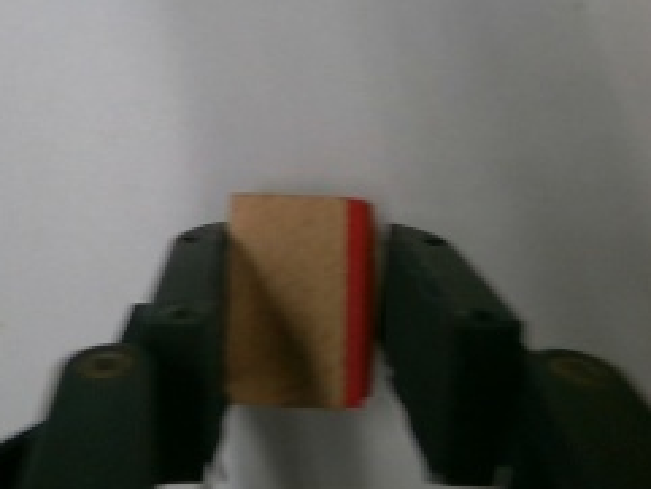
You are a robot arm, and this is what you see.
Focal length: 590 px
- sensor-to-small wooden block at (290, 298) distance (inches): 3.3
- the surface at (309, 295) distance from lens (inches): 3.3
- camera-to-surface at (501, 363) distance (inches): 2.8
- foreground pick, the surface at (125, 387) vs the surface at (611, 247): surface at (125, 387)
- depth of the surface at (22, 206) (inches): 4.4
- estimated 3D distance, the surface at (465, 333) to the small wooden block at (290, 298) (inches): 1.0
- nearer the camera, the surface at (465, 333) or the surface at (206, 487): surface at (465, 333)
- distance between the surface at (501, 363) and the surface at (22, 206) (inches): 3.7
